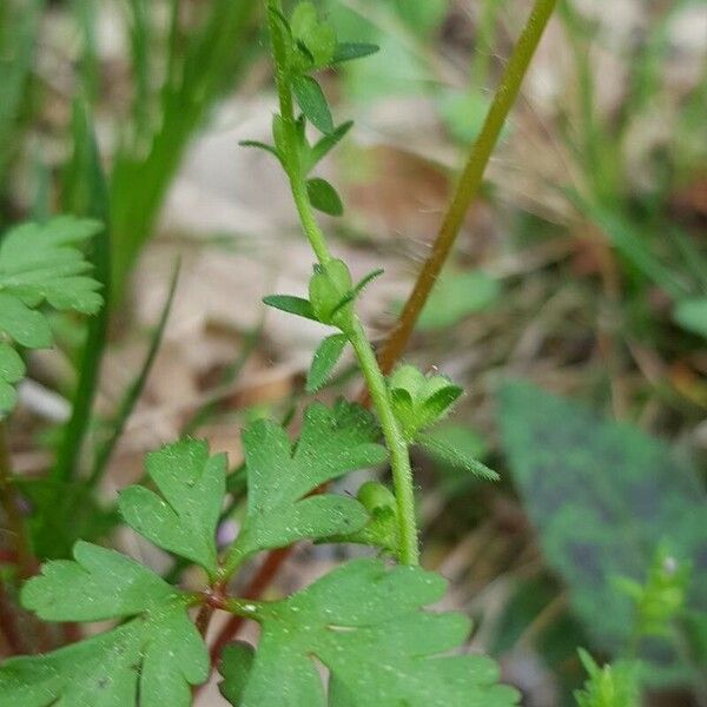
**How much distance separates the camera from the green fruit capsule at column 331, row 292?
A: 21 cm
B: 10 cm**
B

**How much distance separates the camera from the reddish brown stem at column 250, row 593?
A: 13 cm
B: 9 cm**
A

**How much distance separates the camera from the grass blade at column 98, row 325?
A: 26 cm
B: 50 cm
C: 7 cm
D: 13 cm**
D

